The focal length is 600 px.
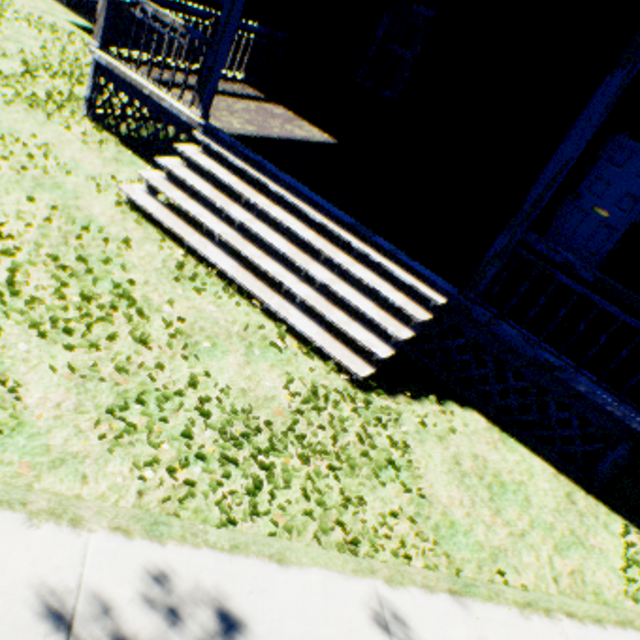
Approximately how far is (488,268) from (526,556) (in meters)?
3.43

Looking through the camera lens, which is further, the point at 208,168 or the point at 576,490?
the point at 208,168

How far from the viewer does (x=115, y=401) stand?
5.07 metres

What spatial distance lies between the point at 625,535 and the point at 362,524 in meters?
3.52

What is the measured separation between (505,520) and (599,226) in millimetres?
7285

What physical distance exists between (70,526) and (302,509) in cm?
200

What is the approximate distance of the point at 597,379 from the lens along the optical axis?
7317mm

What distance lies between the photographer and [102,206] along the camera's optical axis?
8.26 meters

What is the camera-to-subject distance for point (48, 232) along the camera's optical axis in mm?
6858

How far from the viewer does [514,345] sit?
756 cm

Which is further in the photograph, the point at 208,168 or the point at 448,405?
the point at 208,168

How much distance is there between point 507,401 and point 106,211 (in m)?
5.80

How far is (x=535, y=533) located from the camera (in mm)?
6214

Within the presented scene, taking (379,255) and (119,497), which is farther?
(379,255)

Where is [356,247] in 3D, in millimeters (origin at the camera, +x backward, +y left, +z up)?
(-8173, -424, 874)

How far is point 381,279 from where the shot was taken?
8.12 meters

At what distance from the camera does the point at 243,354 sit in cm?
665

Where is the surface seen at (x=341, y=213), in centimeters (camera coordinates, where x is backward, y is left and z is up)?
(-871, -24, 138)

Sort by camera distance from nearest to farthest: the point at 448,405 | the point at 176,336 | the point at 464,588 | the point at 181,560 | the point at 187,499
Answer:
the point at 181,560, the point at 187,499, the point at 464,588, the point at 176,336, the point at 448,405

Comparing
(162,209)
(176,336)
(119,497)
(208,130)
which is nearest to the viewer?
(119,497)

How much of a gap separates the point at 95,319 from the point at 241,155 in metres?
4.12

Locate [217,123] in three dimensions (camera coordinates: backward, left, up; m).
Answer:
(-10.26, 1.72, 3.09)

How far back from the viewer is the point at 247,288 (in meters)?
7.68
